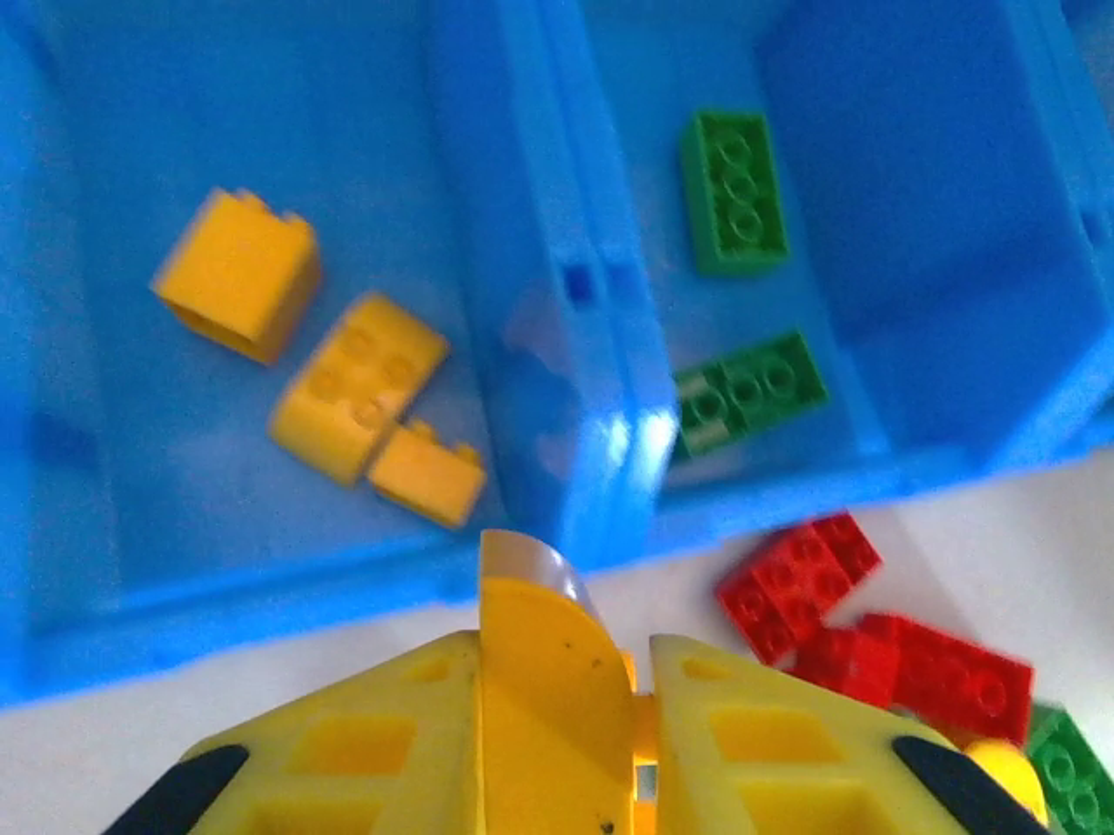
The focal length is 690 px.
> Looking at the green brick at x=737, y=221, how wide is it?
3.6 cm
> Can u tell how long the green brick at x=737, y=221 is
6.5 cm
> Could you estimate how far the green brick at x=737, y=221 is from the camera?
27.0 cm
